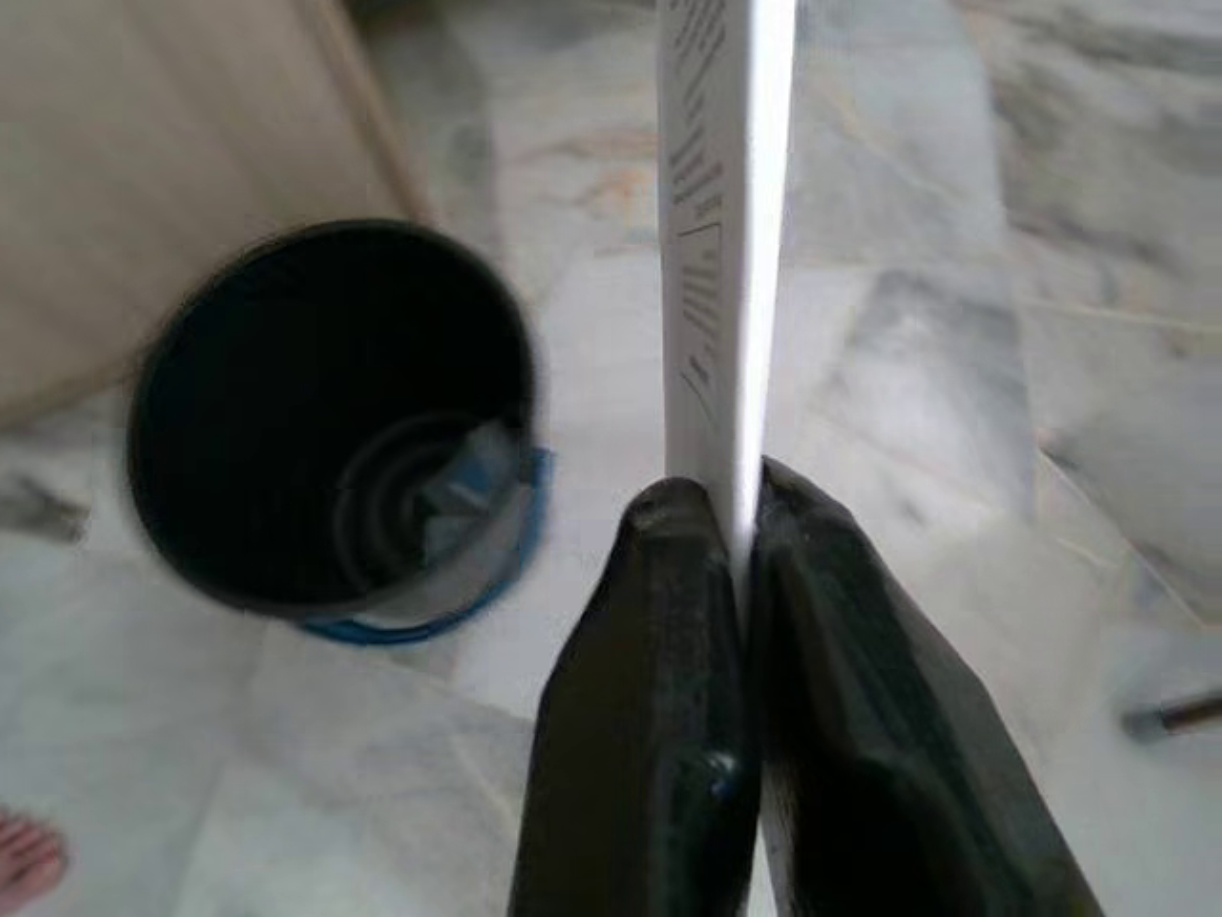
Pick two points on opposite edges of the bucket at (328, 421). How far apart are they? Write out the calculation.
Actual size ~ 28.6 cm
Edge pixels: (139, 384), (545, 465)
Size in the image = sqrt((545 - 139)**2 + (465 - 384)**2) = 414 px
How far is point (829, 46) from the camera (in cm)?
92.7
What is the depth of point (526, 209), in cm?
88.5
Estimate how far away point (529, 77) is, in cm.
93.8
